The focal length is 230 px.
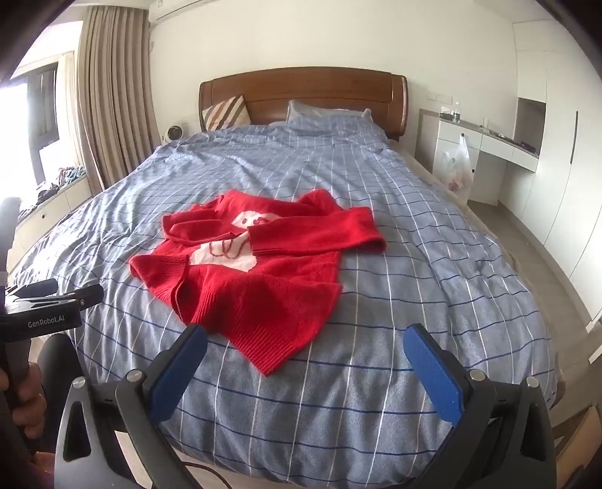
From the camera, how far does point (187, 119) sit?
1.78 meters

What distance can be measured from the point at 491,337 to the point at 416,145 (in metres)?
2.04

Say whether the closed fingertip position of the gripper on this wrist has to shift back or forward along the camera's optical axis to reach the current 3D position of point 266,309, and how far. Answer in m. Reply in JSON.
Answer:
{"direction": "forward", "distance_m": 0.120}

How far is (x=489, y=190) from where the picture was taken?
179.1 centimetres

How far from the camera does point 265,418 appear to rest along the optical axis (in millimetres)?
195

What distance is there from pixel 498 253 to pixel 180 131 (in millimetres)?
2465

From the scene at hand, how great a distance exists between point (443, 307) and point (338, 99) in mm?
1792

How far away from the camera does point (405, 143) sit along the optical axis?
68.78 inches

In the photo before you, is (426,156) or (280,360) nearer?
(280,360)

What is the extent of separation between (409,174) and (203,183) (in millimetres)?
686

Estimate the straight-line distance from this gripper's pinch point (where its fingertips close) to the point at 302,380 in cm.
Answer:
12.9

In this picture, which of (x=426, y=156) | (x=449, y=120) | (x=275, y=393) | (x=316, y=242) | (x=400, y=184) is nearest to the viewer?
(x=275, y=393)

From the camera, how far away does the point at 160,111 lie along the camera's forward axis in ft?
5.67

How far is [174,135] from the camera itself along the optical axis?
5.693 ft

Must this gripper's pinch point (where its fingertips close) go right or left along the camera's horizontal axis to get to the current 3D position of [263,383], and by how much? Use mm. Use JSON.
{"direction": "left", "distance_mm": 43}

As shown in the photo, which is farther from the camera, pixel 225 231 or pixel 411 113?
pixel 411 113

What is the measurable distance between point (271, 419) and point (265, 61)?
87.48 inches

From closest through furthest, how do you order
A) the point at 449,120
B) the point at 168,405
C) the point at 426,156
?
the point at 168,405 < the point at 449,120 < the point at 426,156

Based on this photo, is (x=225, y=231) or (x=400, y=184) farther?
(x=400, y=184)

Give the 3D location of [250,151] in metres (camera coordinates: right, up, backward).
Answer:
(-0.256, 0.517, -1.015)

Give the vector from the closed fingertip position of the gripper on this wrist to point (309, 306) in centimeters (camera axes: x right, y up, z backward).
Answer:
(0.6, -1.6, -12.8)

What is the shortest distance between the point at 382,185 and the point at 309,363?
53.9 cm

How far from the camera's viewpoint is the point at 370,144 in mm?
1086

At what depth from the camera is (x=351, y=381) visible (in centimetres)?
21.7

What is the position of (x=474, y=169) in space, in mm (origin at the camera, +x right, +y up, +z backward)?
(1344, 700, -1353)

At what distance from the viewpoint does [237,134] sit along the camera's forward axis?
1.29 m

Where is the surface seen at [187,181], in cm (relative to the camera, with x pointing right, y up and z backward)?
(-40.5, 26.8, -70.4)
